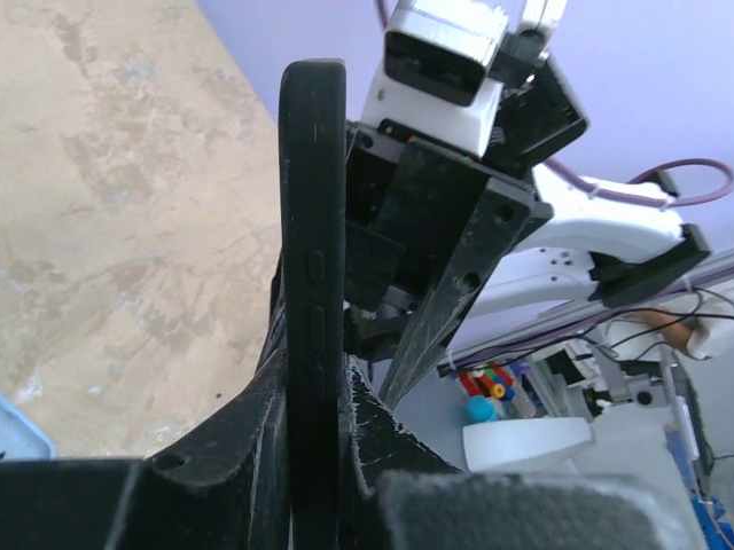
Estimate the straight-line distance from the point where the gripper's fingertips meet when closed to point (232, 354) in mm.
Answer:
383

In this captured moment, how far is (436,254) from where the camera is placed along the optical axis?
0.243 meters

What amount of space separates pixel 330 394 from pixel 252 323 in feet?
1.534

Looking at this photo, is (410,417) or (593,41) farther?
(410,417)

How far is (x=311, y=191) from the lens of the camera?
8.6 cm

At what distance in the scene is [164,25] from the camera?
2.061 feet

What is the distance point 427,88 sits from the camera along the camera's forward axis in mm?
212

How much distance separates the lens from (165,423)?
1.337ft

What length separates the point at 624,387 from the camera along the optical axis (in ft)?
2.791

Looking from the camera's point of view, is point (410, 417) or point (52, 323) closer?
point (52, 323)

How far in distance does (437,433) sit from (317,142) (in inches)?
30.86

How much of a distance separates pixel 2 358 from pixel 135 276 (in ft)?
0.449

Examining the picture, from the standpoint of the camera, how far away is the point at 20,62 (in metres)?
0.424

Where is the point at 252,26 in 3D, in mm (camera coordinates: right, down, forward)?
(-173, -375, 736)

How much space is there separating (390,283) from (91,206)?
316 mm

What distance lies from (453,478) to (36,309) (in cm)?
40.7

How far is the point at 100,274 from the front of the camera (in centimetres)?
40.9

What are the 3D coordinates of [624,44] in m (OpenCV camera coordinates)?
(0.332, -0.298, 0.649)

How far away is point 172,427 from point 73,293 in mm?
138

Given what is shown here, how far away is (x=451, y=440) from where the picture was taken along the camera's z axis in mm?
837

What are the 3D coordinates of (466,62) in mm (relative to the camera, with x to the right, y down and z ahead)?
(37, -79, 185)

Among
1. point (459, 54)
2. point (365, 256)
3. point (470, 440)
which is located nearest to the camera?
point (459, 54)

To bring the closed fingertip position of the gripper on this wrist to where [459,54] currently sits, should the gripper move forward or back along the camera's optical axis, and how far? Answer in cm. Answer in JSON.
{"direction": "forward", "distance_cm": 3.4}

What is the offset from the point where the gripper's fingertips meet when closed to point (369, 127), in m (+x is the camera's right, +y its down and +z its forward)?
(0.016, -0.093, 0.078)

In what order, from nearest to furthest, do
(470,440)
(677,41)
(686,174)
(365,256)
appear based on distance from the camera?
(365,256) → (677,41) → (686,174) → (470,440)

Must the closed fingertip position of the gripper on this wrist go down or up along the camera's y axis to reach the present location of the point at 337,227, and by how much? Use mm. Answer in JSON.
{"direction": "up", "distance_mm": 34}
